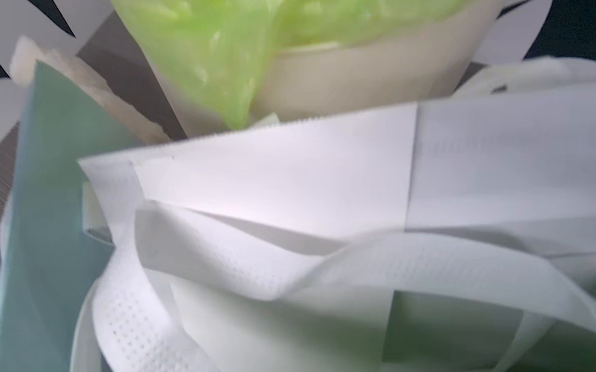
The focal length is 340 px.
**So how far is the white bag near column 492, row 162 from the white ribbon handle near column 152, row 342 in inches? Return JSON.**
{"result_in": 4.4}

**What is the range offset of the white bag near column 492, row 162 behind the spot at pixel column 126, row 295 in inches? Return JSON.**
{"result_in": 1.0}

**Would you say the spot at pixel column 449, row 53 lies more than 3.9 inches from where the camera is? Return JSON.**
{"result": true}

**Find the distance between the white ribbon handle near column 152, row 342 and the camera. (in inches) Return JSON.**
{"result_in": 3.5}

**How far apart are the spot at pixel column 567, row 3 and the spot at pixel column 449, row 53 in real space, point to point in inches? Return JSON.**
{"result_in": 14.5}

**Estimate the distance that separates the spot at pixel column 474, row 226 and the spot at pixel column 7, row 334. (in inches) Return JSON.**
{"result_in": 6.9}

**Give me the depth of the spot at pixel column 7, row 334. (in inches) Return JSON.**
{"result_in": 4.3}

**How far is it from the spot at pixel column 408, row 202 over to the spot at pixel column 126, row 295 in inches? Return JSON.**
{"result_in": 3.6}

